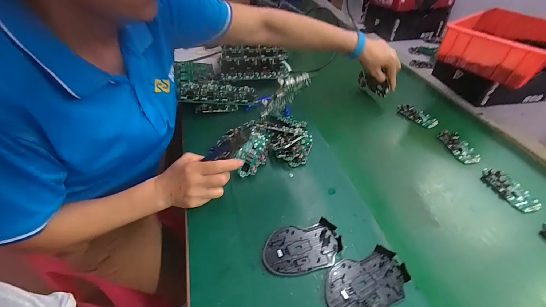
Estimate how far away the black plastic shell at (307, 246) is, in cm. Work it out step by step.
Opposite edges: (262, 260), (341, 239)
Real span: about 12.3 cm
Apparent span = sqrt((341 - 262)^2 + (260 - 239)^2) = 82 px
Focal length: about 260 px
Distance = focal length * real span / apparent span = 260 * 12.3 / 82 = 39.0 cm
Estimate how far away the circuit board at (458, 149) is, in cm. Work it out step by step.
Opposite edges: (442, 130), (474, 164)
Real span: about 9.8 cm
Apparent span = sqrt((474 - 442)^2 + (164 - 130)^2) = 47 px
Distance = focal length * real span / apparent span = 260 * 9.8 / 47 = 54.2 cm
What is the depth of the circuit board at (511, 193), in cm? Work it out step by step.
Opposite edges: (483, 169), (536, 211)
Real span: about 12.3 cm
Apparent span = sqrt((536 - 483)^2 + (211 - 169)^2) = 68 px
Distance = focal length * real span / apparent span = 260 * 12.3 / 68 = 47.0 cm
